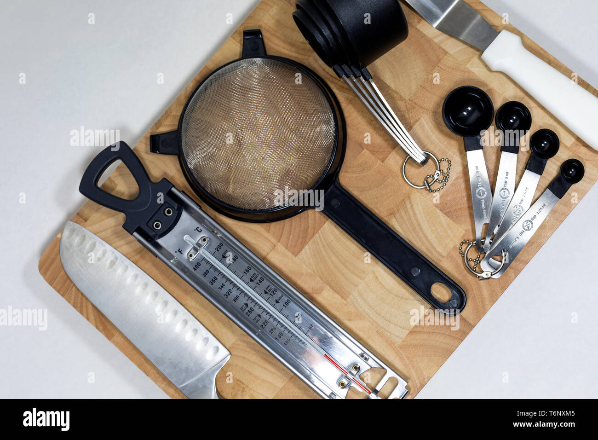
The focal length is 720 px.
Q: Teleop here, how wide is the fine mesh strainer so I can set the jaws? A rough figure will do.
A: 117 millimeters.
Q: What's the biggest dimension of the black measuring spoon seen at (471, 127)? A rough figure will do.
A: 123 millimeters.
Q: So how long's the fine mesh strainer? A rough figure will do.
A: 254 millimeters.
Q: What is the depth value of the black measuring spoon seen at (471, 127)? A rough figure will do.
A: 541 millimeters.
Q: What is the distance between the camera and the fine mesh strainer? A rough figure will do.
A: 529 millimeters.
